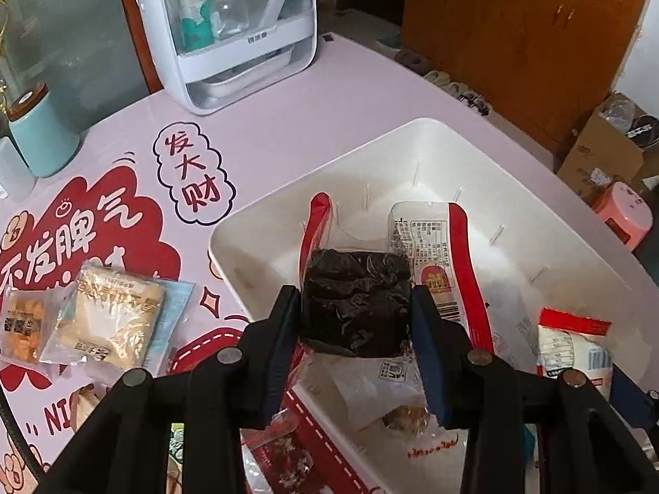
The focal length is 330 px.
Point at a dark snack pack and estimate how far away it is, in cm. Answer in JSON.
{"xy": [357, 301], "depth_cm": 11.1}
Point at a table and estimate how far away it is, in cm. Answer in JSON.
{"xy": [352, 91], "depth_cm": 50.7}
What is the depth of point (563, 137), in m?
1.487
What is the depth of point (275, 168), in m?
0.394
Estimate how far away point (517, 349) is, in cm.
20.9
